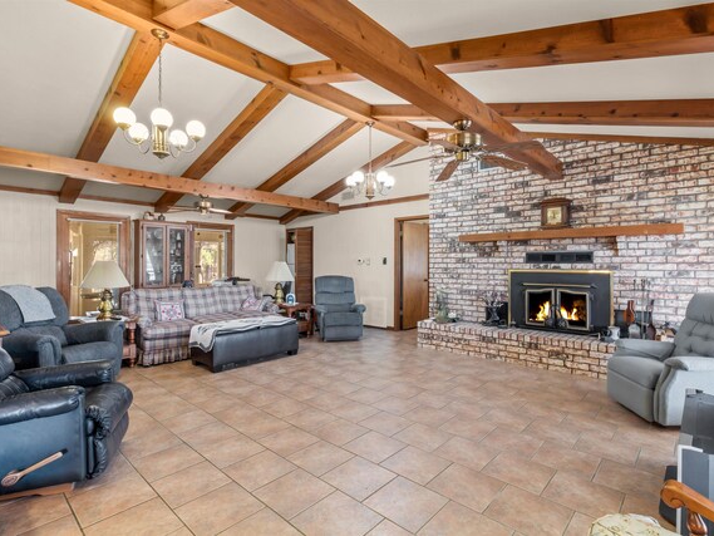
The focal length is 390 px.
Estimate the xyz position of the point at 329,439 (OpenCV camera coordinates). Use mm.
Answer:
(-203, 1267, 2852)

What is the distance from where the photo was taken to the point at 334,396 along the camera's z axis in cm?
378

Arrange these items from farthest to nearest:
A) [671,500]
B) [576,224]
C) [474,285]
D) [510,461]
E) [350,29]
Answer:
[474,285]
[576,224]
[510,461]
[350,29]
[671,500]

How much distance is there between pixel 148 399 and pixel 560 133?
212 inches

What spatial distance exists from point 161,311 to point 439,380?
4023mm

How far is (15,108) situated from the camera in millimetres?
4254

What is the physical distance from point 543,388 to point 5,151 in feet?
22.4

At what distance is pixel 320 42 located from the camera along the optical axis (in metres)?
2.22

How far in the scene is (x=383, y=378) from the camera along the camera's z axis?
14.3 ft

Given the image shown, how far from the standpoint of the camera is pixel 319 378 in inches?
171

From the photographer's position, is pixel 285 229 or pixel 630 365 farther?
pixel 285 229

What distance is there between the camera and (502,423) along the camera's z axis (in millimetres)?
3146

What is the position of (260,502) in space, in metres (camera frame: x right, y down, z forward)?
(-0.53, 1.28, 2.12)

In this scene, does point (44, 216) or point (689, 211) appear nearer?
point (689, 211)

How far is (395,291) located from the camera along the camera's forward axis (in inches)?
293

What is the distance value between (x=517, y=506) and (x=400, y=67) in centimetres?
270

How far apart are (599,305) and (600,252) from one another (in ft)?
2.17

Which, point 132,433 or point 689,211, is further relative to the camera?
point 689,211

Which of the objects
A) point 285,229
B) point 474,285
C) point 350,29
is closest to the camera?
point 350,29

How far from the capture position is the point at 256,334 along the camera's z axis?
16.3 ft

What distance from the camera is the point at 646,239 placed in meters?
4.53

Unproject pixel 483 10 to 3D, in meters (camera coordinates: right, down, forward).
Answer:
(0.77, -1.56, 2.34)

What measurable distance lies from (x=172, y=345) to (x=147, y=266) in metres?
2.88
